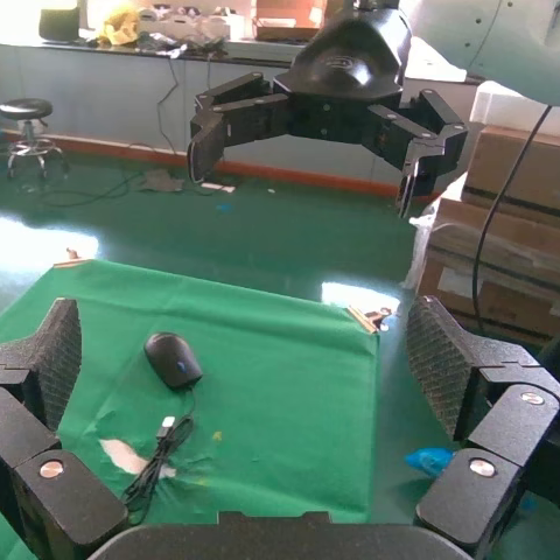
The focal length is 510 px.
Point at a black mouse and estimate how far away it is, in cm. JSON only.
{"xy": [173, 358], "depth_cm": 69.8}
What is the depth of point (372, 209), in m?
2.948
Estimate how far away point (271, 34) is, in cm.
286.4
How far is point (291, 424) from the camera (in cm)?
65.0
